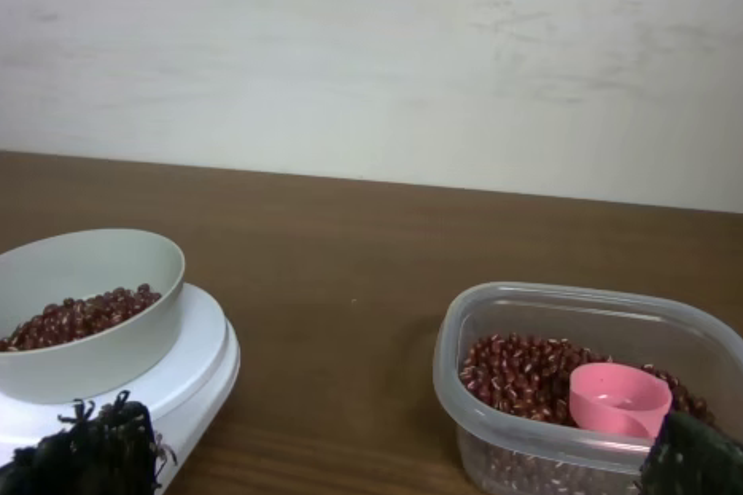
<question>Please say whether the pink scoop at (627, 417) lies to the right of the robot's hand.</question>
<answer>yes</answer>
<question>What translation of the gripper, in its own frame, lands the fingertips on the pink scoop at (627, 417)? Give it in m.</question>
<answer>It's 0.096 metres right, 0.092 metres down and 0.103 metres forward.</answer>
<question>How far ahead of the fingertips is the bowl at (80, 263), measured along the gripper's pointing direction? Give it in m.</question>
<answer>Approx. 0.223 metres.</answer>
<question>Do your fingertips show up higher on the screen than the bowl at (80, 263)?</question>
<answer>No.</answer>
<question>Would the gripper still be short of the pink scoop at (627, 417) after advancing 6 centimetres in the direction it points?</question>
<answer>yes</answer>
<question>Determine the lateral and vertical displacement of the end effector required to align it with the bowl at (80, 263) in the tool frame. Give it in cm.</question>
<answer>In the tool frame, pointing the fingers straight at the bowl at (80, 263) calls for a shift of 21.4 centimetres left and 7.8 centimetres down.</answer>
